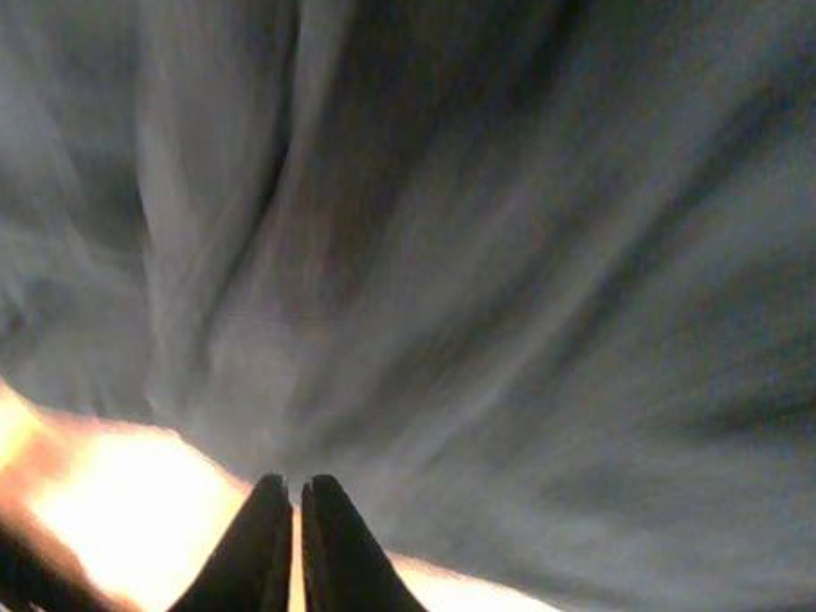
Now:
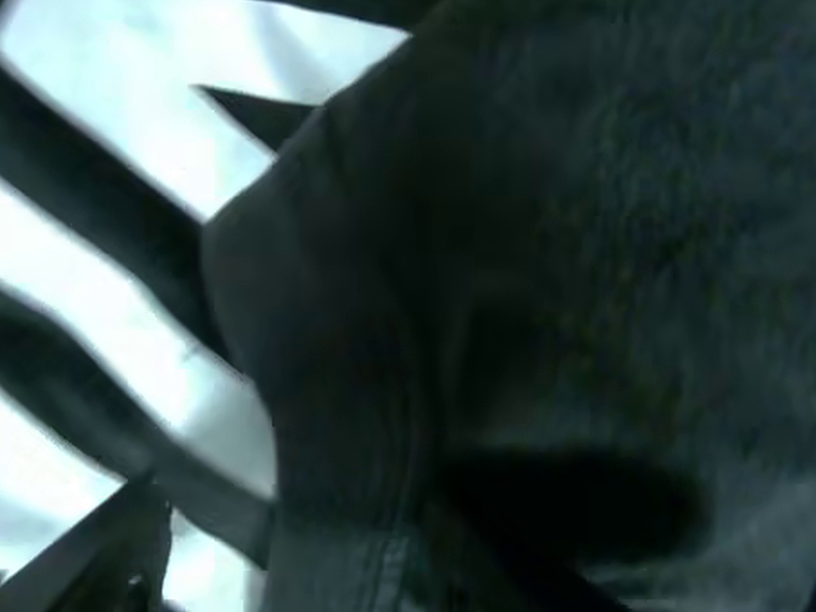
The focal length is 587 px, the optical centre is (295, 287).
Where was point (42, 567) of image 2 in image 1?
on the gripper
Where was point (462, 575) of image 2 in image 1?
on the gripper
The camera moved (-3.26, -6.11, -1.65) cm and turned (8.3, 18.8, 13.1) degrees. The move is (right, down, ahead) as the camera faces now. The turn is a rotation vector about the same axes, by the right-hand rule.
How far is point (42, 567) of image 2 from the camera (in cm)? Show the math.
Same point in image 1: it moves with the camera, so can't triangulate
Depth ≈ 6.2 cm
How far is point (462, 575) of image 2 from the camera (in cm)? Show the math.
Same point in image 1: it moves with the camera, so can't triangulate
Depth ≈ 7.5 cm
